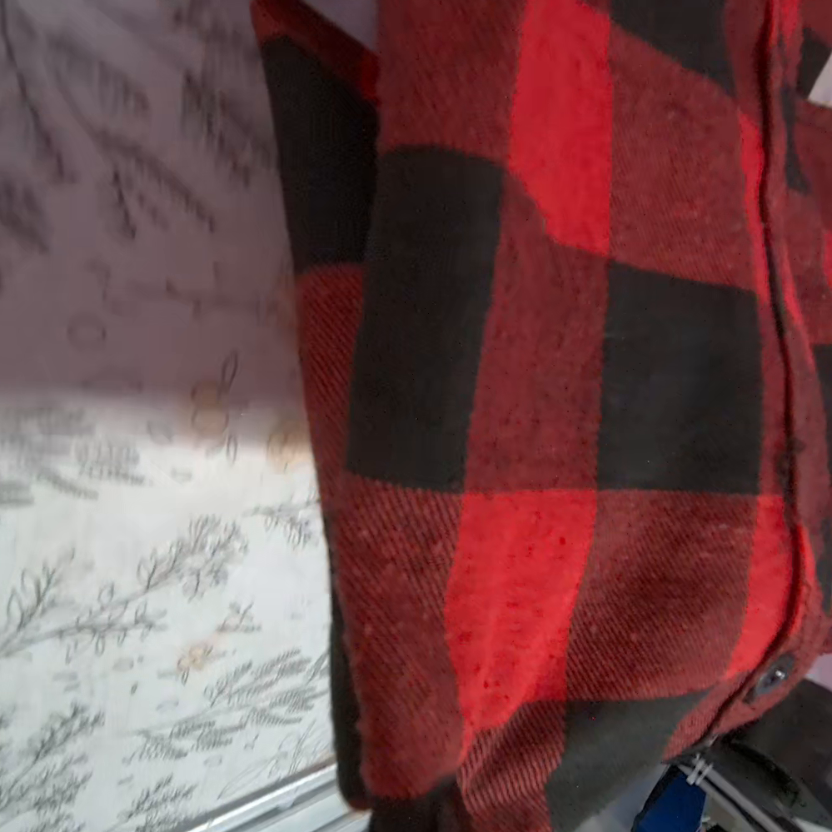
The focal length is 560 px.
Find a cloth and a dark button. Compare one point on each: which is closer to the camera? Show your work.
Cloth: pixel (622, 500), depth ≈ 11.7 cm
Dark button: pixel (784, 664), depth ≈ 15.8 cm
Compare the depths: 11.7 < 15.8
Answer: cloth
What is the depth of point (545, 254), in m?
0.098
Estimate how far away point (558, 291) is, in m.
0.101
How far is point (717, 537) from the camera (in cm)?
13.2
